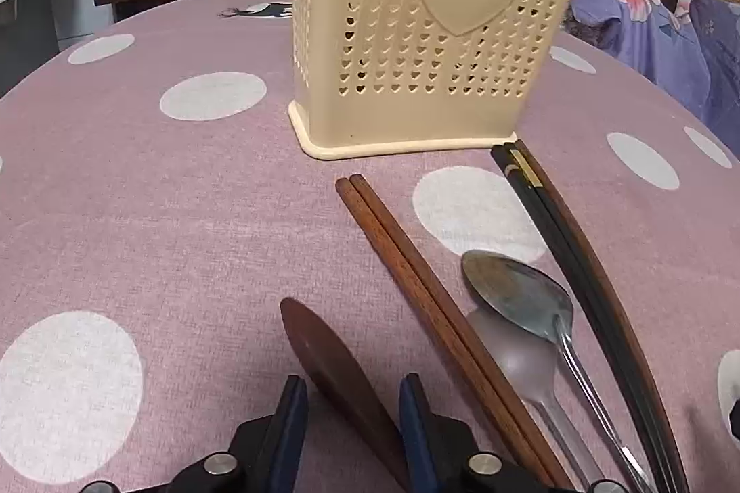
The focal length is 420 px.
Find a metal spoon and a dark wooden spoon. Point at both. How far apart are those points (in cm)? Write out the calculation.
Metal spoon: pixel (523, 295), depth ≈ 14.9 cm
Dark wooden spoon: pixel (333, 369), depth ≈ 12.8 cm
Gap across the image ≈ 7.4 cm
Depth gap = 14.9 − 12.8 = 2.1 cm
Total distance = √(gap across the image² + depth gap²) = √(7.4² + 2.1²) = 7.7 cm
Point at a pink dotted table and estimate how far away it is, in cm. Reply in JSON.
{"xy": [116, 234], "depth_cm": 16.2}
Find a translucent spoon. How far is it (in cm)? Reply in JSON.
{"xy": [516, 356], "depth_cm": 14.0}
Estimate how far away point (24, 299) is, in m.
0.136
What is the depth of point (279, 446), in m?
0.083
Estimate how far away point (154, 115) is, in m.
0.221
